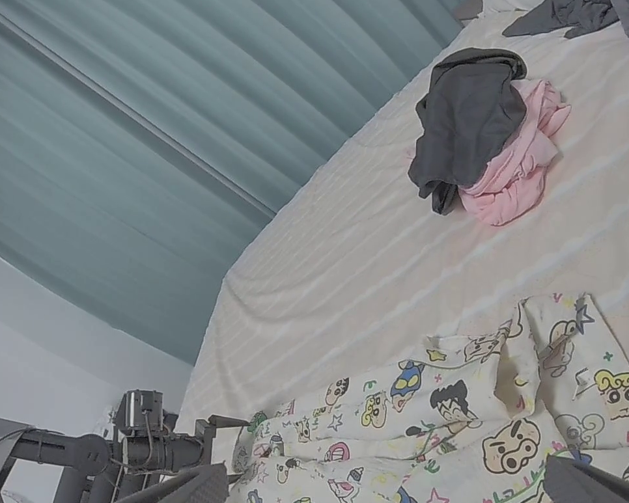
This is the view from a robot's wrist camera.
Question: From the camera, how far is the surface at 489,89?
Answer: From where the picture was taken, the surface at 489,89 is about 16.3 inches away.

Question: Is the surface at 177,265 more remote from the camera than the surface at 525,502?
Answer: Yes.

Question: the depth at the surface at 390,437?
Answer: The distance from the camera to the surface at 390,437 comes out to 12.3 inches.

Question: Estimate, in the real 3D scene, the distance from the surface at 489,89 to the surface at 573,31.
Answer: The 3D distance between the surface at 489,89 and the surface at 573,31 comes to 12.6 inches.

Question: what's the real distance the surface at 390,437 to the surface at 177,265
Answer: As the crow flies, the surface at 390,437 to the surface at 177,265 is 81.0 inches.

Question: Would the surface at 573,31 be more than 10 inches from the camera in this shot?
Answer: Yes.

